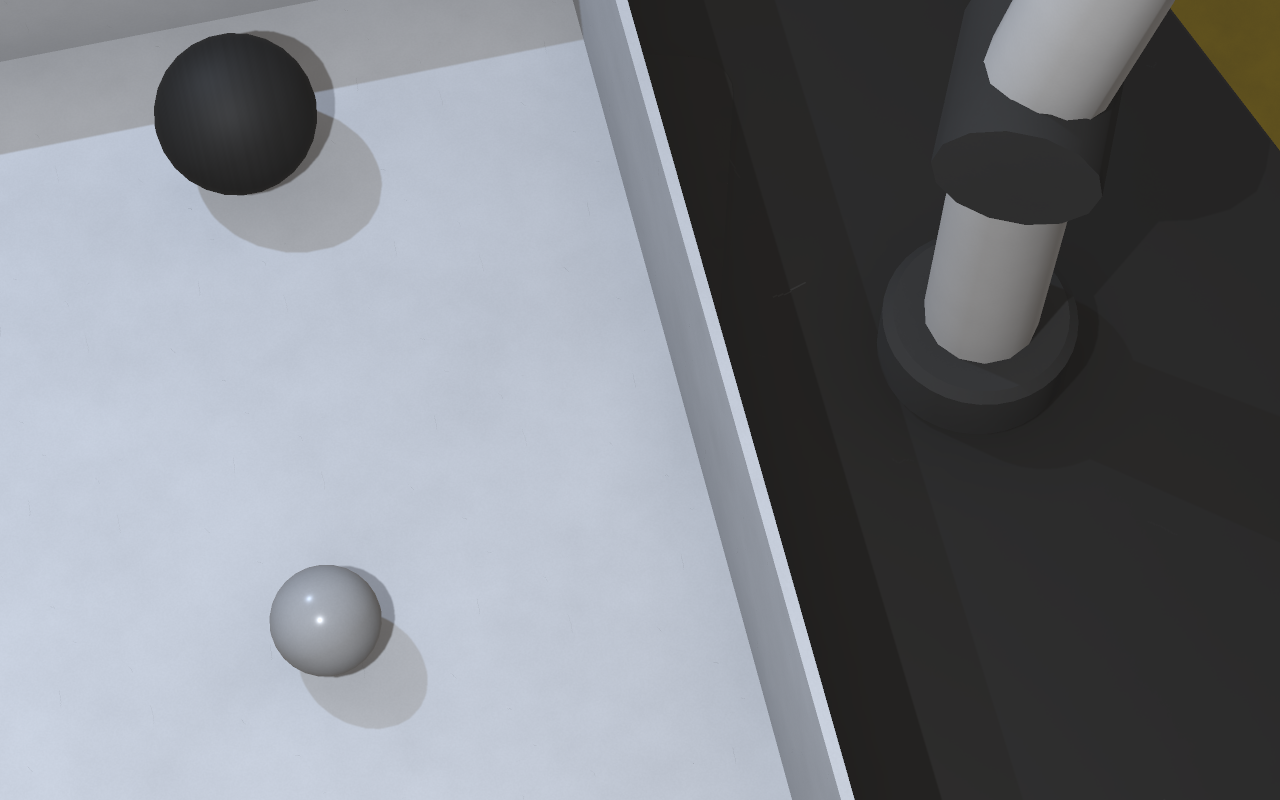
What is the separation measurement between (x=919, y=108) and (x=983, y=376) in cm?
15.1

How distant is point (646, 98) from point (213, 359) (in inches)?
8.57

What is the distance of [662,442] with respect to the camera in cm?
118.3

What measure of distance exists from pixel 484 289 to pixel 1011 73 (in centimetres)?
30.0

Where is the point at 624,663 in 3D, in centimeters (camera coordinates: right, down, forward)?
(-0.6, 10.3, 114.1)

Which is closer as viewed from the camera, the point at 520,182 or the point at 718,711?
the point at 718,711

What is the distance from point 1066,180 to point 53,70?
474 millimetres

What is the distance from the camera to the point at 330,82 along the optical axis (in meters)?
1.257

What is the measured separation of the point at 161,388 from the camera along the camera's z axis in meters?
1.192

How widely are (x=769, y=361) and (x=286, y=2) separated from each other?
0.879ft

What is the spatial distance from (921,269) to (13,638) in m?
0.388

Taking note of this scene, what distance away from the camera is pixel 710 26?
1274 mm

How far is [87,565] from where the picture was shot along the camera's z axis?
3.796 ft

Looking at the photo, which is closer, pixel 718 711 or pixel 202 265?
pixel 718 711

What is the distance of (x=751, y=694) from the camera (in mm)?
1136

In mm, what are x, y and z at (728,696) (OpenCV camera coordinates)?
(34, 115, 1135)

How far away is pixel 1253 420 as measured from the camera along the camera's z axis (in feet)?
3.913

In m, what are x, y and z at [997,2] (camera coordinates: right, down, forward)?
(0.125, -0.139, 1.022)

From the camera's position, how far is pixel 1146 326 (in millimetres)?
1211

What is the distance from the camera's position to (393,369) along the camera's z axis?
3.925 feet
